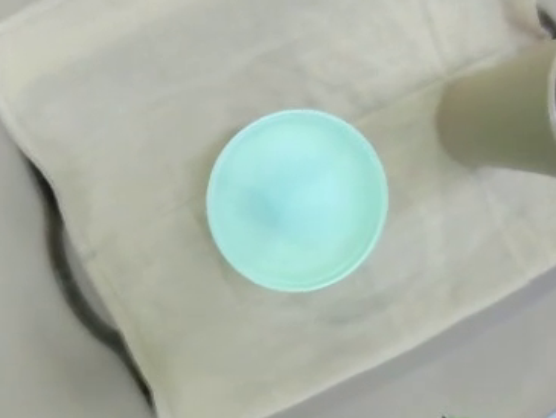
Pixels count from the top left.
compared to the light blue bowl at (297, 185), the brown tumbler is more to the right in this shot.
The way the light blue bowl at (297, 185) must go, vertically in the frame, to land at the brown tumbler is up.
